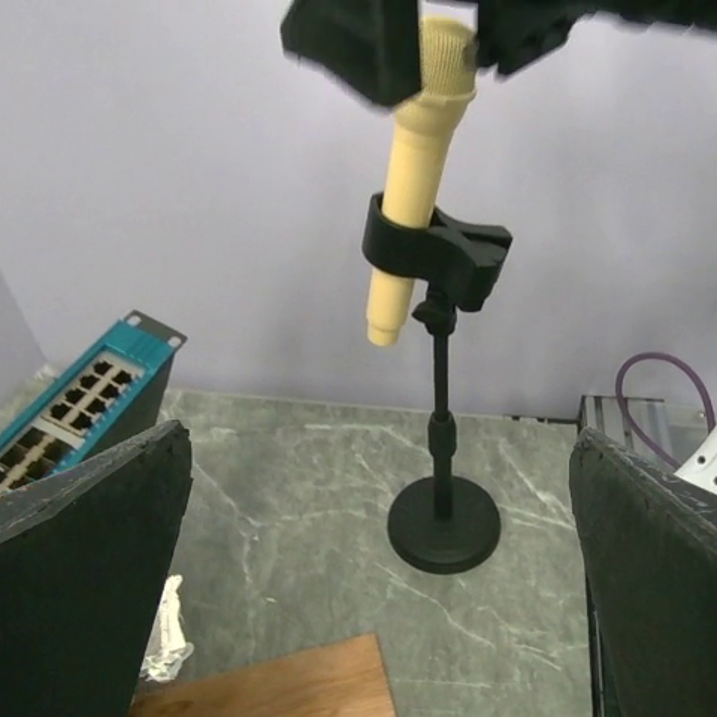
how much further does the gripper need to advance to be level with the cream microphone at (420, 165) Answer: 9.9 inches.
How far laterally do the gripper fingers have to travel to be aligned with the cream microphone at (420, 165)? Answer: Right 0.5 inches.
